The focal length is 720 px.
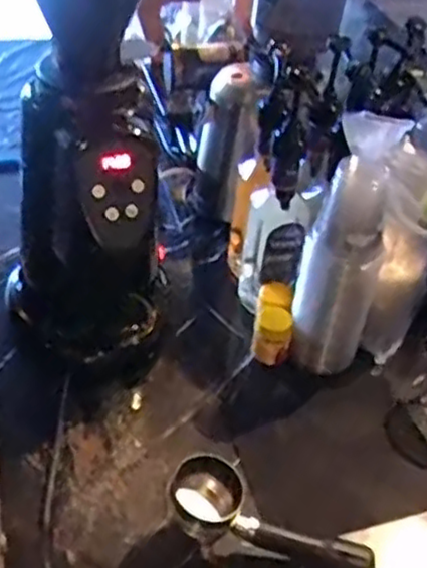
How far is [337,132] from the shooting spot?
841 millimetres

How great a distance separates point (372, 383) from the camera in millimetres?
931

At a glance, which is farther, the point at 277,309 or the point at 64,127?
the point at 277,309

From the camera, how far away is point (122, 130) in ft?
2.398

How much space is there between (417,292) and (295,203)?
0.192m

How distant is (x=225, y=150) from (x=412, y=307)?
1.140 feet

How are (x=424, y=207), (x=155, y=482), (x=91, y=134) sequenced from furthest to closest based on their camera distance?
(x=424, y=207), (x=155, y=482), (x=91, y=134)

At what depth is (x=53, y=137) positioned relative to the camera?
2.399 feet

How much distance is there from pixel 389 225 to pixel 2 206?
1.987 ft

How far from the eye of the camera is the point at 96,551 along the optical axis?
28.87 inches

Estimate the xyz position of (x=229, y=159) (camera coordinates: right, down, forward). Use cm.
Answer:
(2.4, -18.4, 104.7)

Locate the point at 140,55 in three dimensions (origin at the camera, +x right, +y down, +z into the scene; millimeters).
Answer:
(-140, -437, 1345)

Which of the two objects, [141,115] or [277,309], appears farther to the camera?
[277,309]

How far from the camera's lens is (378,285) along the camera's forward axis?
894 millimetres

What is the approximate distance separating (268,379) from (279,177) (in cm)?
25.6

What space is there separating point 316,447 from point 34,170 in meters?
0.445

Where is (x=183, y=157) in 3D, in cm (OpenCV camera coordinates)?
(-5.3, -22.4, 125.6)

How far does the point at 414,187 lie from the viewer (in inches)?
34.82

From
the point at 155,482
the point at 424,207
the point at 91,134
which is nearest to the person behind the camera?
the point at 91,134

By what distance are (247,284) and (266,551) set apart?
377mm

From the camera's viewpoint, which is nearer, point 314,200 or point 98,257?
point 98,257

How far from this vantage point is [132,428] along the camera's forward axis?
0.849 metres

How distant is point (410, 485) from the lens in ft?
2.706
